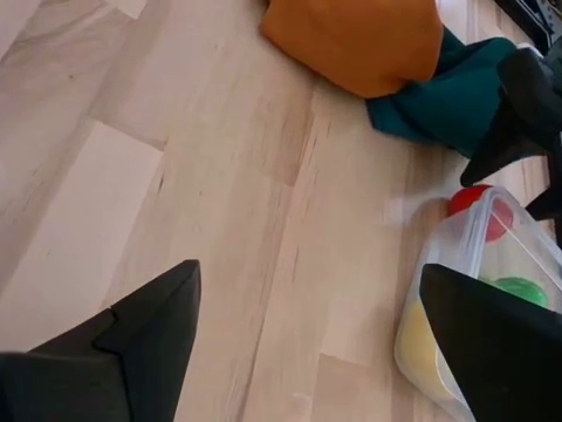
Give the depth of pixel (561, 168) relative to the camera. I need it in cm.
~52.8cm
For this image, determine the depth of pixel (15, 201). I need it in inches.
~7.2in
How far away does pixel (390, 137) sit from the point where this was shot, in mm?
~358mm
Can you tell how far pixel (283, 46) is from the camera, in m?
~0.304m
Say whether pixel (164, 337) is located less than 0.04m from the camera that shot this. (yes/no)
No
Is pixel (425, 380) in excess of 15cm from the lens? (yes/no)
Yes
